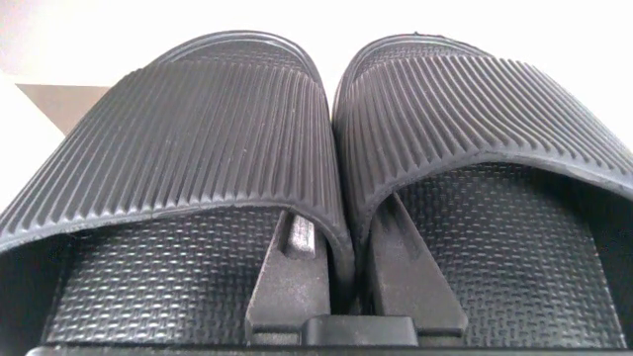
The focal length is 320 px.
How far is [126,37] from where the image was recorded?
340 mm

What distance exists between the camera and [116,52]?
1.088 ft

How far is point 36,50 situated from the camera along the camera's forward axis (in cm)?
32.0

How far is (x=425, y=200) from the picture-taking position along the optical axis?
0.398 feet

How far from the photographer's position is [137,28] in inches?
13.57

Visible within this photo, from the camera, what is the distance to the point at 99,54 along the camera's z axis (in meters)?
0.328

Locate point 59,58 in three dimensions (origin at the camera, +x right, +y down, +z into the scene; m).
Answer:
(-0.256, -0.118, 0.321)

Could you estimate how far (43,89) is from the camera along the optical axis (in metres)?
0.201

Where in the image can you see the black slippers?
[336, 147]

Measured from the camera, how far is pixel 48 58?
1.046ft

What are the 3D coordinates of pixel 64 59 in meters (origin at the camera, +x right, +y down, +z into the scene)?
(-0.252, -0.117, 0.321)
